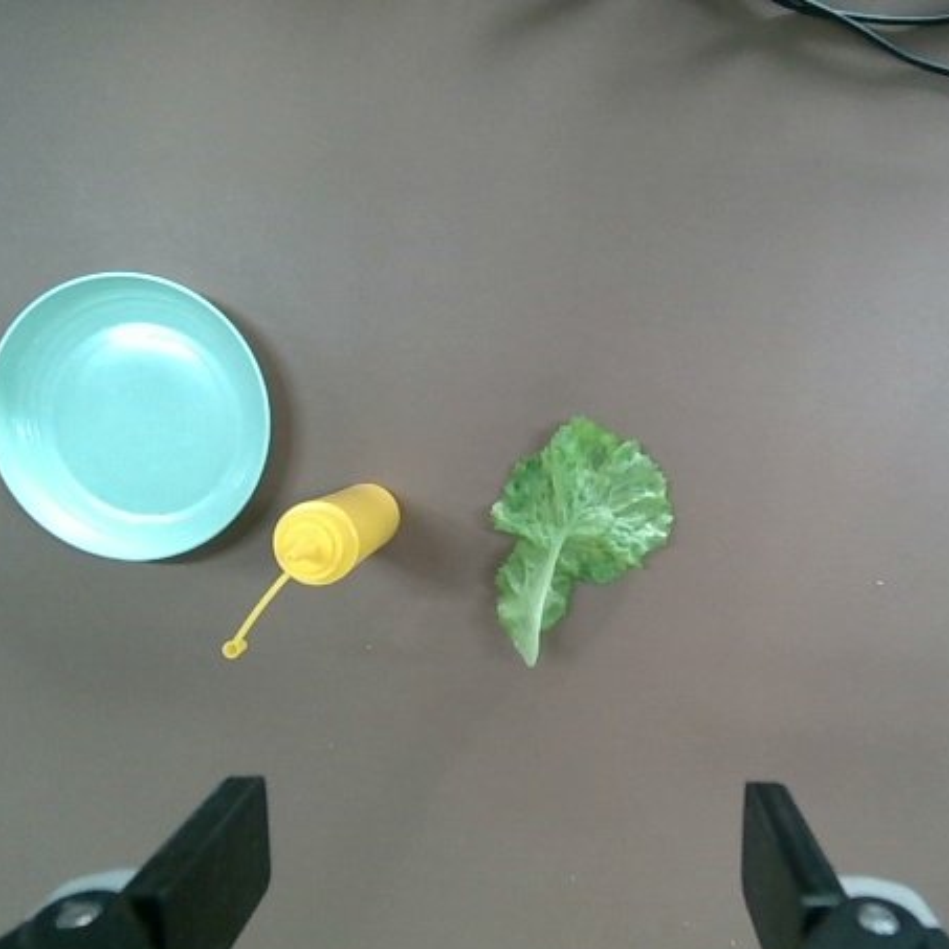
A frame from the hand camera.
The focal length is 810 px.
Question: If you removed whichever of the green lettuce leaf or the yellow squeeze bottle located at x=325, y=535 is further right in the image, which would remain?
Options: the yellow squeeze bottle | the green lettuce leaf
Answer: the yellow squeeze bottle

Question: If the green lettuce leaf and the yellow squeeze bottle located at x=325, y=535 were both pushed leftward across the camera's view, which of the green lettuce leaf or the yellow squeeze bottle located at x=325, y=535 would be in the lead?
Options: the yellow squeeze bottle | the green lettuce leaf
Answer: the yellow squeeze bottle

